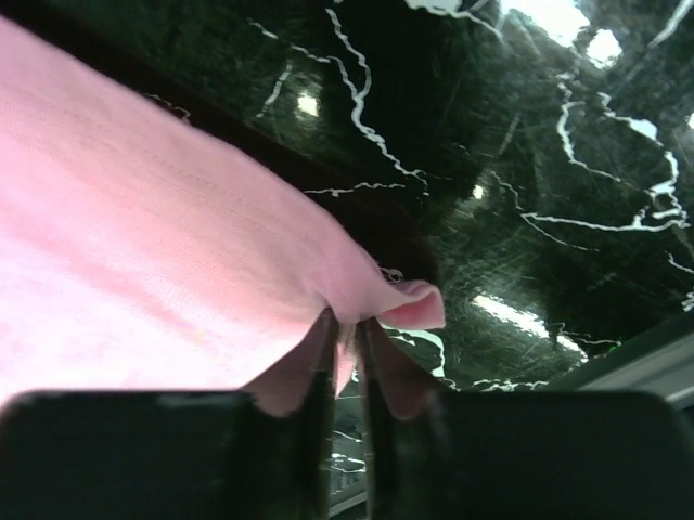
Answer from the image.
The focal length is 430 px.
- the surface at (47, 131) camera depth: 0.106 m
- depth at the surface at (607, 50): 0.082 m
- sensor-to-surface at (337, 498) distance: 0.303 m
- range the surface at (288, 75) to the surface at (275, 373): 0.065 m
- camera-to-surface at (462, 160) distance: 0.103 m
- measured distance the surface at (337, 498) to the surface at (607, 50): 0.311 m
- the surface at (620, 170) distance to camera: 0.100 m
